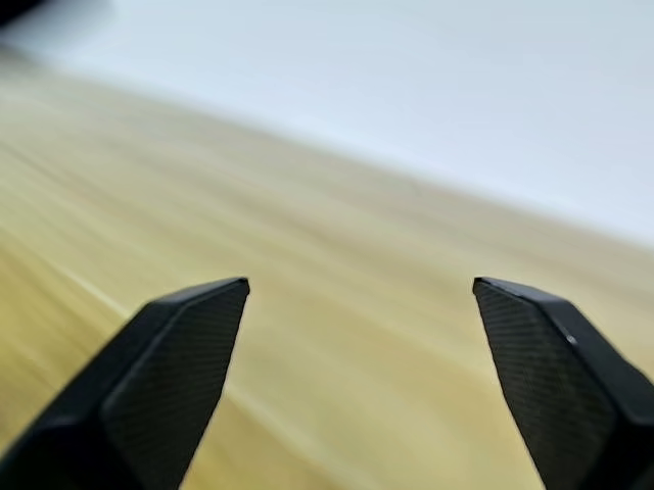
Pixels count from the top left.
camera to the point at (492, 307) distance pls
(in centimetres)

9.0 cm.

Depth comparison between the point at (559, 372) and the point at (500, 338): which is farther?

The point at (500, 338).

Relative to the camera, is the point at (209, 392) farther off than the point at (641, 199)? (yes/no)

No.

